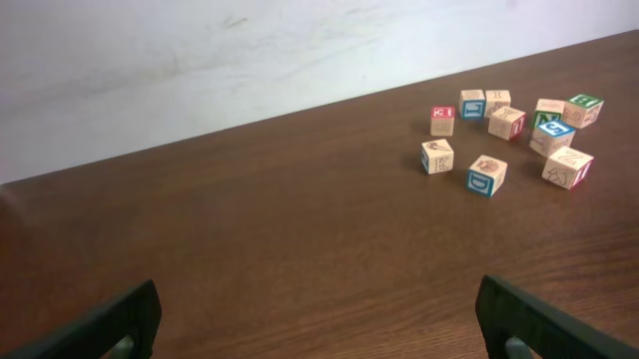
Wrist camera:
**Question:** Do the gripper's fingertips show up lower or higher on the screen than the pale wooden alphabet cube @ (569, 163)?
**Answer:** lower

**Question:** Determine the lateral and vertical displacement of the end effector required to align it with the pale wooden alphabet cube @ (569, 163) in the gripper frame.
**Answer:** right by 0.266m; down by 0.062m

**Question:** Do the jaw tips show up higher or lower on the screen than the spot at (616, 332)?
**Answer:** higher

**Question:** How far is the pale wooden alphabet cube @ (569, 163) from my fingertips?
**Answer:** approximately 0.367m

